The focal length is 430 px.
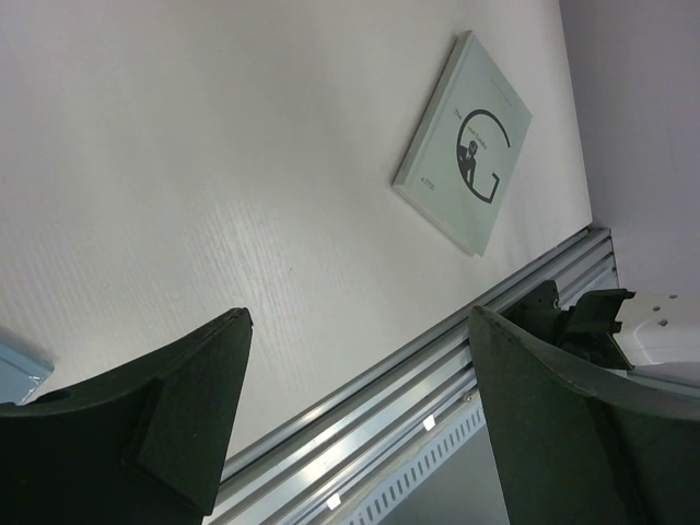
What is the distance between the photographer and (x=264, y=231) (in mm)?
362

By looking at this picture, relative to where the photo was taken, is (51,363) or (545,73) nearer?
(51,363)

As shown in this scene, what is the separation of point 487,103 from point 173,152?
0.373m

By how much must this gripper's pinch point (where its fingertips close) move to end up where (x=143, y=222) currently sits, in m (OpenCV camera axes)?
(-0.154, -0.048, 0.158)

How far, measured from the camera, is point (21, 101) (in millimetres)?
263

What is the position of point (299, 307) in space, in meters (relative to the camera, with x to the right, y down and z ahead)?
(-0.051, 0.040, 0.385)

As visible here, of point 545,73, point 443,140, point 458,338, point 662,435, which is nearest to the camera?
point 662,435

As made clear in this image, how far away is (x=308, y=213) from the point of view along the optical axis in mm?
388

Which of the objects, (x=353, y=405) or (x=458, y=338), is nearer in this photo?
(x=353, y=405)

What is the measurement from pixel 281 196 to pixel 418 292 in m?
0.191

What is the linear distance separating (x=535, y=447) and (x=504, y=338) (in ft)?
0.093

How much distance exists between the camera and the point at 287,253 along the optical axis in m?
0.376

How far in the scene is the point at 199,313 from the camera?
332mm

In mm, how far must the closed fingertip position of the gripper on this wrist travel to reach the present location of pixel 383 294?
295

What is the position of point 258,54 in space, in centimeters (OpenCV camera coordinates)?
(-8.1, -17.5, 35.5)

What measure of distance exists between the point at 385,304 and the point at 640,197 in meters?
0.531

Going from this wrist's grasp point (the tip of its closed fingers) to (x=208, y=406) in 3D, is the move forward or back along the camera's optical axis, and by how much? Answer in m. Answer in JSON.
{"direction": "back", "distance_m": 0.041}

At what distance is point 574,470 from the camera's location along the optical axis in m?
0.075

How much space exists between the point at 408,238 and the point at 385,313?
8.4 centimetres

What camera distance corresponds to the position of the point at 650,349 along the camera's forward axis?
424mm

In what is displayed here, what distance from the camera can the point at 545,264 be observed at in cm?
64.0

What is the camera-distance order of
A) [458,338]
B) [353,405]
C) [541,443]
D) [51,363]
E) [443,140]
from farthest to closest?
[458,338]
[443,140]
[353,405]
[51,363]
[541,443]

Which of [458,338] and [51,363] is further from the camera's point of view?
[458,338]

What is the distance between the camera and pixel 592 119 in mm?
706

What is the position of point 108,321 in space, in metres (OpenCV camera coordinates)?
(-0.172, 0.040, 0.295)

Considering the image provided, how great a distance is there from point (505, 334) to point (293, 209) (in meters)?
0.290

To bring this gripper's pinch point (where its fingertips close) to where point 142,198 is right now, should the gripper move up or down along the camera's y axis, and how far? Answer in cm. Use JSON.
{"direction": "up", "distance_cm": 6.6}
